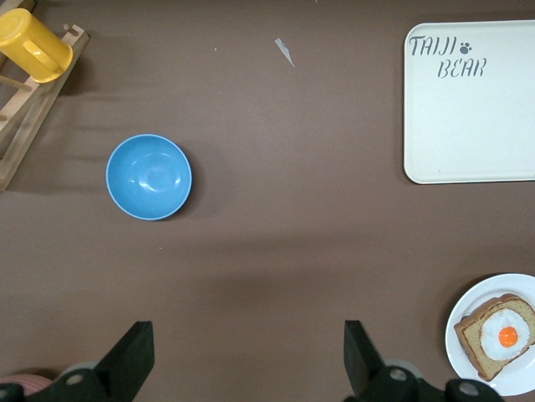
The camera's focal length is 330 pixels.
right or left: where does the bread have to go to get to the blue bowl at <147, 171>?
left
in the frame, does the blue bowl at <147, 171> sit left or right of the white plate at <471, 79>?
left
If the bread is your reference, is the blue bowl at <147, 171> up or down in this image?
up
Is the blue bowl at <147, 171> narrow enough to fit between gripper fingers that open to 0.2m?
yes
As seen in the frame, should the white plate at <471, 79> be carried up or down to reach the bread?
down
